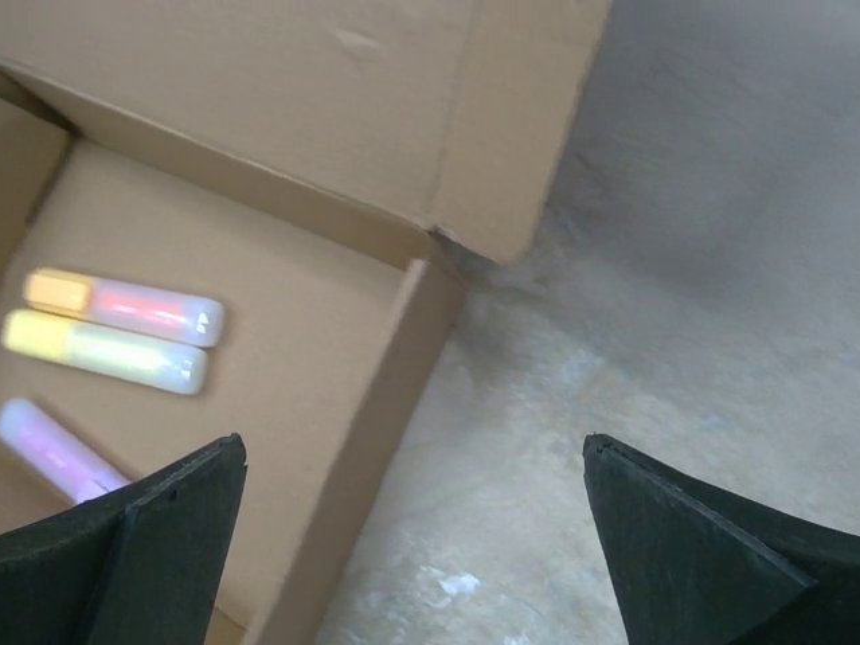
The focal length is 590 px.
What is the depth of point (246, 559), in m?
0.267
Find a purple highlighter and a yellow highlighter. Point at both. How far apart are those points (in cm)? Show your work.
Purple highlighter: at (28, 430), depth: about 29.9 cm
Yellow highlighter: at (160, 363), depth: about 27.7 cm
Offset in the image plane: about 8.7 cm
Depth offset = 29.9 - 27.7 = 2.2 cm
Straight-line distance = sqrt(offset in the image plane^2 + depth offset^2) = sqrt(8.7^2 + 2.2^2) = 9.0 cm
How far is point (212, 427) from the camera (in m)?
0.281
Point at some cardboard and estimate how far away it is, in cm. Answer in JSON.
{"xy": [227, 151], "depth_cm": 22.7}
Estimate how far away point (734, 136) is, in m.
0.231
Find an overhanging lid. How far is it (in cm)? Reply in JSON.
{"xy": [397, 100], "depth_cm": 18.8}
